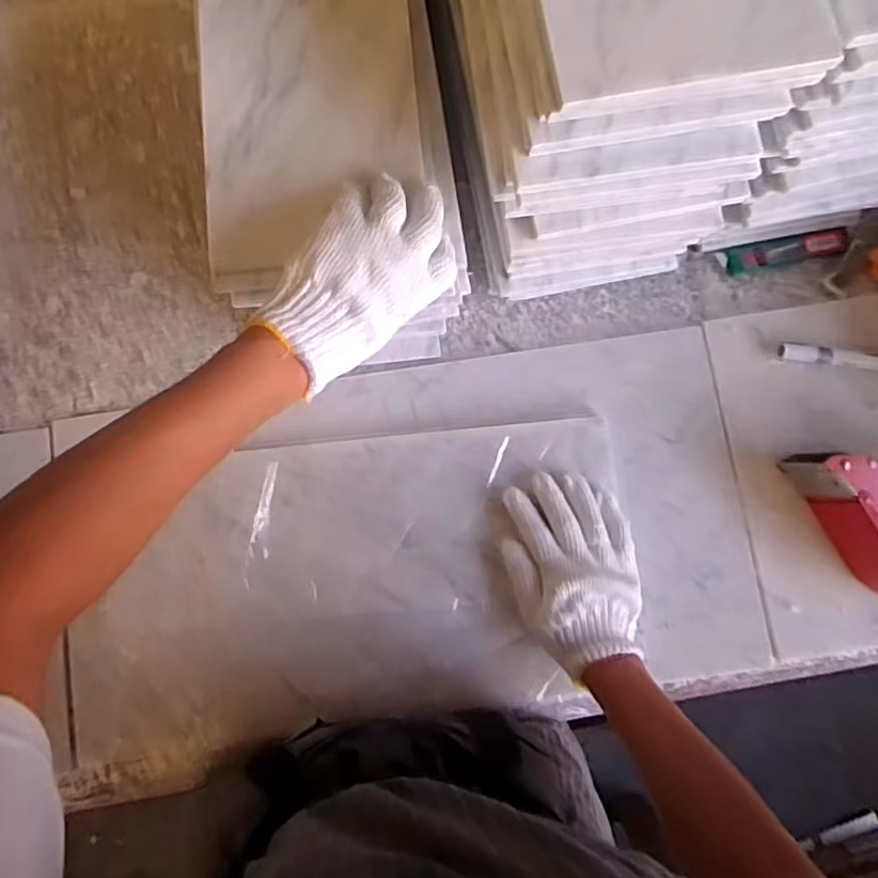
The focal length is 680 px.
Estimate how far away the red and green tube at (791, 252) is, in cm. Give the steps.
Opposite edges: (721, 263), (849, 238)
True span ≈ 12.2 cm
Apparent span = √((849 - 721)² + (263 - 238)²) = 130 px
Distance = focal length · true span / apparent span = 680 · 12.2 / 130 = 63.8 cm
